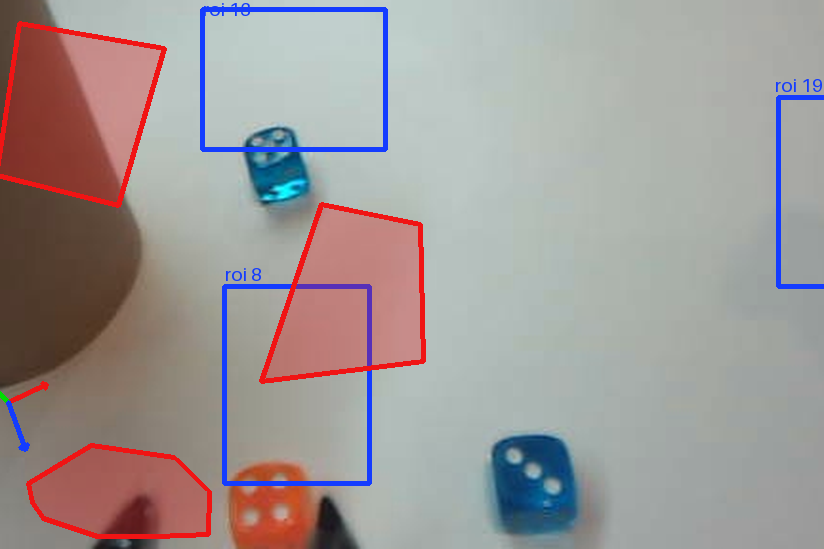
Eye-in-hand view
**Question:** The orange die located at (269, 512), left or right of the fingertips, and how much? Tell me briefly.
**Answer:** Best guess: 0.2 centimeters right.

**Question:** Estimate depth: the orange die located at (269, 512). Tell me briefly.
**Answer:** About 13.4 centimeters.

